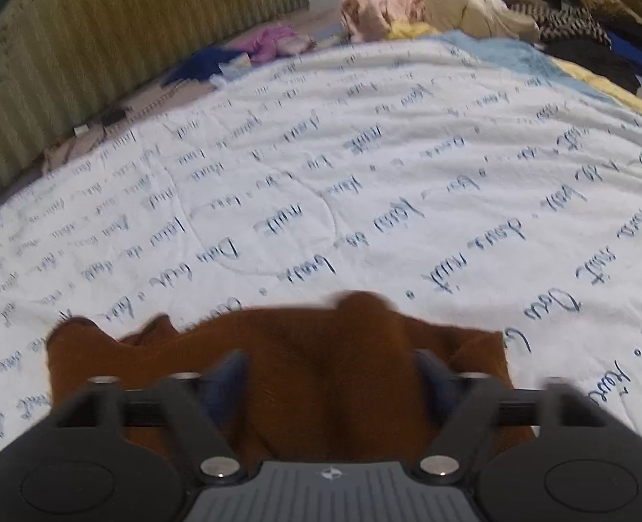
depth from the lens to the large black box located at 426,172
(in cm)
can't see any large black box
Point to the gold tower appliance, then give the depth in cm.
not in view
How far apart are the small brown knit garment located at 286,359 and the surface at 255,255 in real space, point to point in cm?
12.8
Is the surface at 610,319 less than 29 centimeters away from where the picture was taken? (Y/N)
Y
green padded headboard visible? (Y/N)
Y
